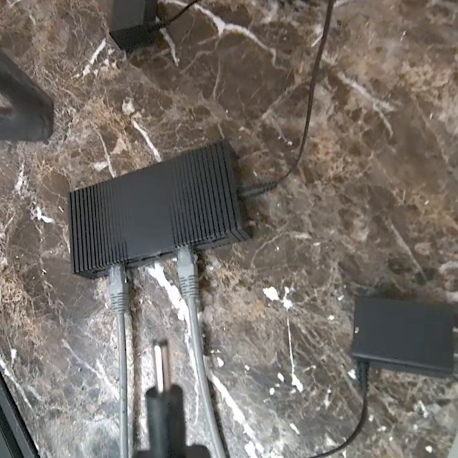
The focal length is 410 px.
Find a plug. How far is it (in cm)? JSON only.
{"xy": [161, 381], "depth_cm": 8.6}
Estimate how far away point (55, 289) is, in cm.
35.4
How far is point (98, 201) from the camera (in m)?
0.325
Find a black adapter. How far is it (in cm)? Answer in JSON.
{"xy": [403, 343], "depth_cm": 22.5}
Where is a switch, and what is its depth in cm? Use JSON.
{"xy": [155, 209], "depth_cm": 30.3}
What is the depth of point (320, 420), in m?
0.253
